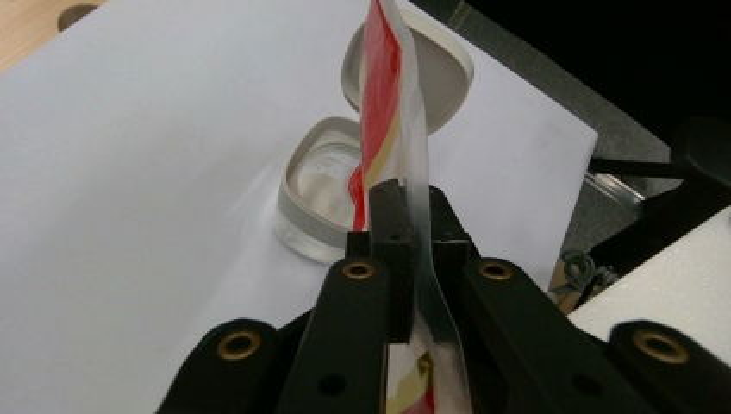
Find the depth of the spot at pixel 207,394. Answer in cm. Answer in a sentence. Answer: The estimated depth of the spot at pixel 207,394 from the camera is 5.2 cm.
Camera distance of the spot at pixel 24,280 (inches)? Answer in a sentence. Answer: The range from the camera to the spot at pixel 24,280 is 10.2 in.
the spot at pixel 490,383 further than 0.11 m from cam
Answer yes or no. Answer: No.
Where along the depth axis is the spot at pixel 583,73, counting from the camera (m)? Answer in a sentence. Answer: The z-distance from the camera to the spot at pixel 583,73 is 1.090 m.
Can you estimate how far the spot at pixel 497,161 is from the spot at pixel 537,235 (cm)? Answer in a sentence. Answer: The segment joining the spot at pixel 537,235 and the spot at pixel 497,161 has a length of 8.8 cm.
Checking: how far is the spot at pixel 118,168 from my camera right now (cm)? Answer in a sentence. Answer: The depth of the spot at pixel 118,168 is 30.0 cm.
